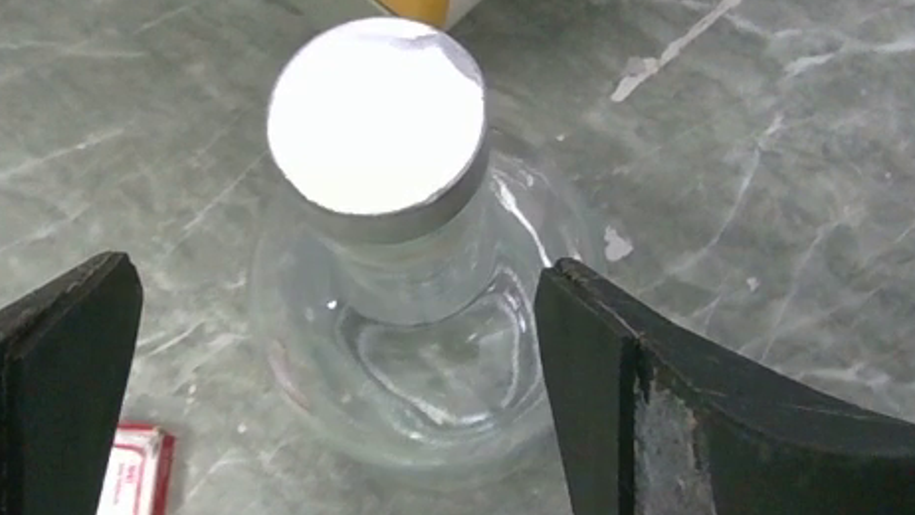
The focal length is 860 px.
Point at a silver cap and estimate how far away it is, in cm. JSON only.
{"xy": [381, 105], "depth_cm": 12.4}
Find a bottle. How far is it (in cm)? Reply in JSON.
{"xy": [420, 218], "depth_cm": 12.4}
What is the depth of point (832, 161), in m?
0.35
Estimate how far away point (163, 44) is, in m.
0.41
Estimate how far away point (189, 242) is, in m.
0.37
